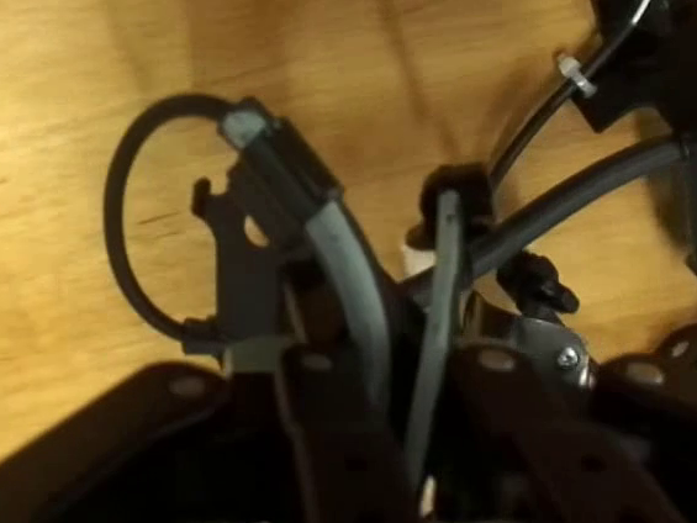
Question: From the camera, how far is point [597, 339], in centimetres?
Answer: Point [597, 339] sits about 31.4 centimetres away.

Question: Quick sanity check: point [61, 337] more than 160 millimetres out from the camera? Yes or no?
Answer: Yes

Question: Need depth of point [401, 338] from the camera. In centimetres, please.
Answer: Depth: 14.2 centimetres.

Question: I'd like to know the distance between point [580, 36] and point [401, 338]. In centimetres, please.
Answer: Estimated: 15.2 centimetres.

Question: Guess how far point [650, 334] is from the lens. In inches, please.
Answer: Close to 12.4 inches.

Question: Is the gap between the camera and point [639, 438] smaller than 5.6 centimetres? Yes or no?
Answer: No

